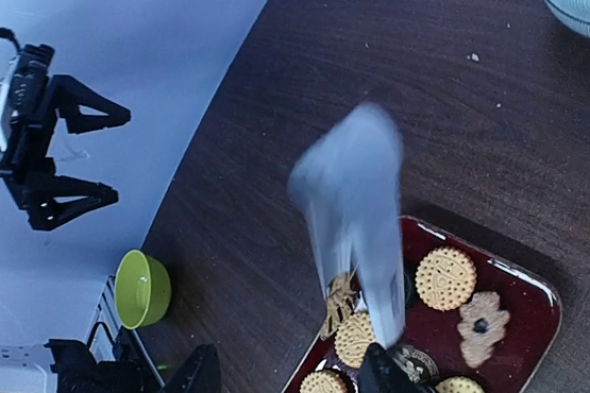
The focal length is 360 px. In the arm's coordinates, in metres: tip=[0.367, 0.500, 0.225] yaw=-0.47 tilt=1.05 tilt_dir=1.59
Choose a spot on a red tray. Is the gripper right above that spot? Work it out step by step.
Red tray: pixel (529, 298)
Where the gripper would land: (457, 331)
Gap right in the image ≈ 0.057 m
Gap up in the image ≈ 0.013 m
Image right, in the arm's axes = (cos(yaw), sin(yaw)) = (cos(-0.47), sin(-0.47)) = (0.892, -0.453)
Image up, in the arm's axes = (-sin(yaw), cos(yaw)) = (0.453, 0.892)
Move = gap right × image right + gap up × image up = 0.057 × (0.892, -0.453) + 0.013 × (0.453, 0.892) = (0.057, -0.014) m
Goal = tip + move = (0.367, 0.500) + (0.057, -0.014) = (0.424, 0.486) m
Length of the move = √(0.057² + (-0.014)²) = 0.059 m
Lined up (within 0.02 m)? 0.059 ≥ 0.02, so no
